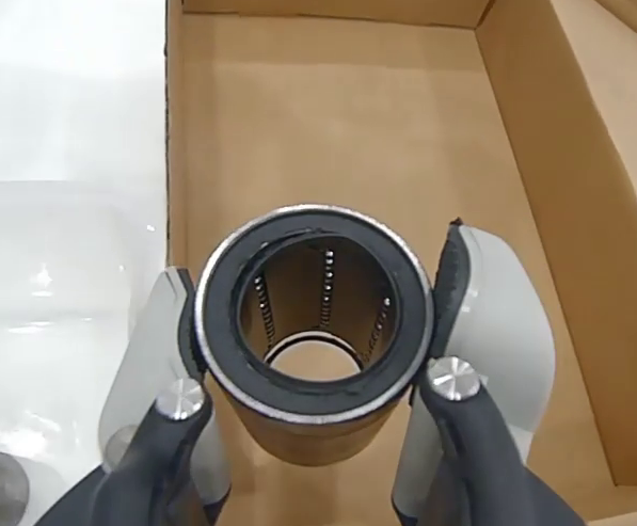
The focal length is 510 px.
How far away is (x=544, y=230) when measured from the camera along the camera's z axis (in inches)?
11.15

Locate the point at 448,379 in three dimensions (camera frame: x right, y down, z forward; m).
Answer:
(0.022, 0.020, 0.087)

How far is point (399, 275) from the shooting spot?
11.1 centimetres

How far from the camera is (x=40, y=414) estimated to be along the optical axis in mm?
218

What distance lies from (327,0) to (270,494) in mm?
286

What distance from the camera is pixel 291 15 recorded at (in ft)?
1.077

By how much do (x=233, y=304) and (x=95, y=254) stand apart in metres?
0.165

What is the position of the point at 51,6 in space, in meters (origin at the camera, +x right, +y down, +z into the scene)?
(-0.165, -0.157, 0.311)

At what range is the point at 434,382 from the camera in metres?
0.087

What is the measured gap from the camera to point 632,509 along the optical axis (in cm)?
17.7

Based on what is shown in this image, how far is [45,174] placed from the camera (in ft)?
0.870

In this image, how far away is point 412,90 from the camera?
0.319m

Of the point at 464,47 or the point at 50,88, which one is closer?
the point at 50,88

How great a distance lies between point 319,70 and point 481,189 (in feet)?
0.403

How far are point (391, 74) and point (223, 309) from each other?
0.258 metres

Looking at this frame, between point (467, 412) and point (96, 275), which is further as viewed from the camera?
point (96, 275)

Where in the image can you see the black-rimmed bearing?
[315, 367]

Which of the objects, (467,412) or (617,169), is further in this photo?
(617,169)
